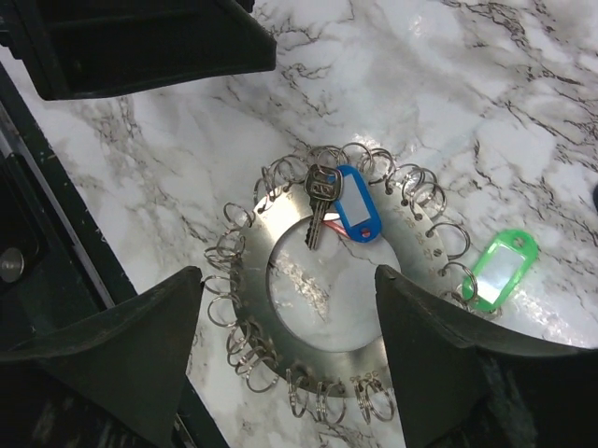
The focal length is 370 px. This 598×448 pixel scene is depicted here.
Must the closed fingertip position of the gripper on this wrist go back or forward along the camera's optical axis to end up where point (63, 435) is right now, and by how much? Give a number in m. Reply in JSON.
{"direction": "back", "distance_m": 0.083}

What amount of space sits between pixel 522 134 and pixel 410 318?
161 mm

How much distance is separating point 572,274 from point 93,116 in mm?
365

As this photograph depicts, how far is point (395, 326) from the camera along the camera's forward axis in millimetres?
118

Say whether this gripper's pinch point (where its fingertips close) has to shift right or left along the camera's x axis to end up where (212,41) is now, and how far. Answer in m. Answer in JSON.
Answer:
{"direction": "left", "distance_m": 0.028}

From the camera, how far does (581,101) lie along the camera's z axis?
198mm

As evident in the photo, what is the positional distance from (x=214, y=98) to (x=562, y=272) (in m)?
0.25

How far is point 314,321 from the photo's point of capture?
233mm

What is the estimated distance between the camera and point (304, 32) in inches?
10.10

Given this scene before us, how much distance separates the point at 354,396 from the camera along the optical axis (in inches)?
8.60

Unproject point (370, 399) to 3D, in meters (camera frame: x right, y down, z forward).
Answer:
(0.041, 0.103, 0.217)

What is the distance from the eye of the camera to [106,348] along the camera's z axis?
77mm

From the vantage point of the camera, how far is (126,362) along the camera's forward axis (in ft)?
0.28

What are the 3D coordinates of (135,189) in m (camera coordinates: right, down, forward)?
(-0.133, -0.030, 0.291)

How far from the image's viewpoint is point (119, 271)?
0.29 m

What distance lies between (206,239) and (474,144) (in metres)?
0.19

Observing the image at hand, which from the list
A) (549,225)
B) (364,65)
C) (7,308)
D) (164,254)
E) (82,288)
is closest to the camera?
(549,225)

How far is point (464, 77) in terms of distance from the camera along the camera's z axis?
0.22 metres

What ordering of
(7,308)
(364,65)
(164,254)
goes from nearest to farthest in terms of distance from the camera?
(364,65) < (164,254) < (7,308)

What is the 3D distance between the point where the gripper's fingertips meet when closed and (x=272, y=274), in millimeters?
99

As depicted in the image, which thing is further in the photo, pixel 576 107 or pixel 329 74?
pixel 329 74

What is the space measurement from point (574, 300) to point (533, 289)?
1.9 cm

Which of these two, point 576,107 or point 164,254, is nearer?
point 576,107

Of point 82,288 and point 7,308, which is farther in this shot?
point 7,308

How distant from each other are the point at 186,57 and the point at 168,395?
119 millimetres

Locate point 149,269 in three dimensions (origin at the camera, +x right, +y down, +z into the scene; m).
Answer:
(-0.115, 0.033, 0.278)

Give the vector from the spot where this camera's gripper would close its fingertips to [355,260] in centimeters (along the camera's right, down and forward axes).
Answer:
(4.0, 0.2, 8.0)
